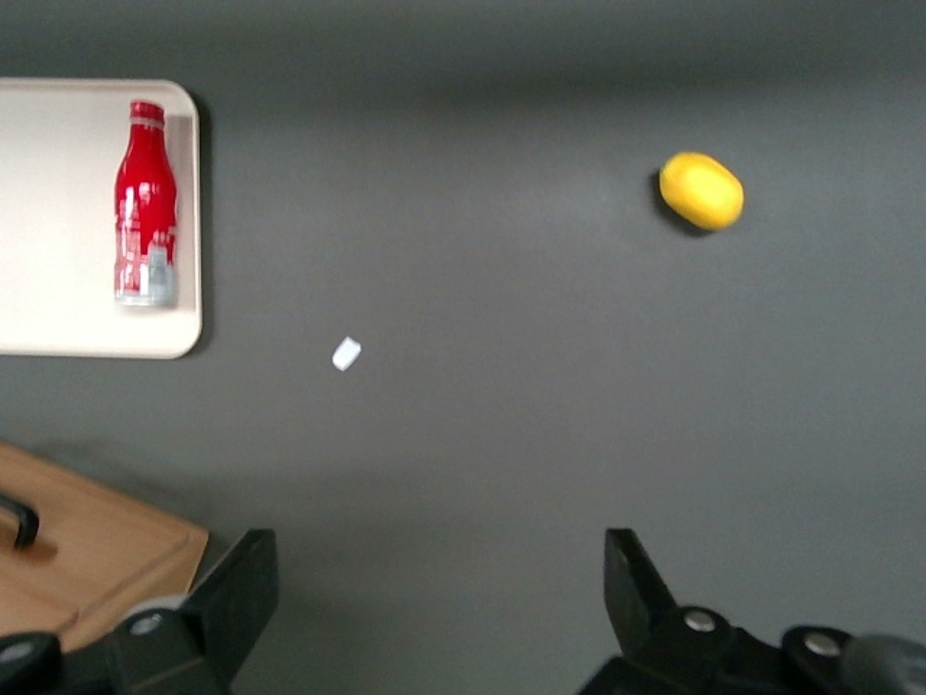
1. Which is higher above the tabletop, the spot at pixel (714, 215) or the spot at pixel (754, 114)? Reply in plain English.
The spot at pixel (714, 215) is higher.
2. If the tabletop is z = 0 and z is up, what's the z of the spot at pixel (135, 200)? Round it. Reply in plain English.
Its height is 0.05 meters.
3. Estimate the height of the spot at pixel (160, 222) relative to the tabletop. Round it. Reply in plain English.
Its height is 0.04 meters.
